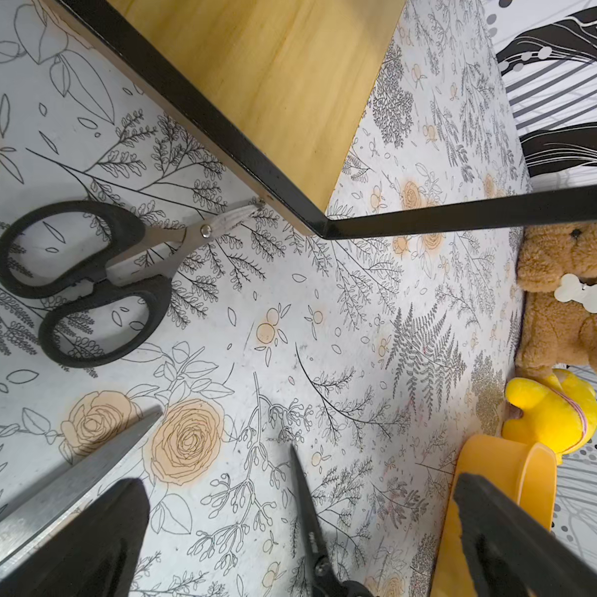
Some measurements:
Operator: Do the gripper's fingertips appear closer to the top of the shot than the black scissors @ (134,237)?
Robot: No.
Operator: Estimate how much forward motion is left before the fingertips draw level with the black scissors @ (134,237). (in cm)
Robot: Approximately 7.2 cm.
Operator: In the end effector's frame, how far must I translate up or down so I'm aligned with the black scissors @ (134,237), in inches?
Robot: The gripper should go 1.9 in up.
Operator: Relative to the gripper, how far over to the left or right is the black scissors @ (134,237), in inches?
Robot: It comes to 2.6 in to the left.
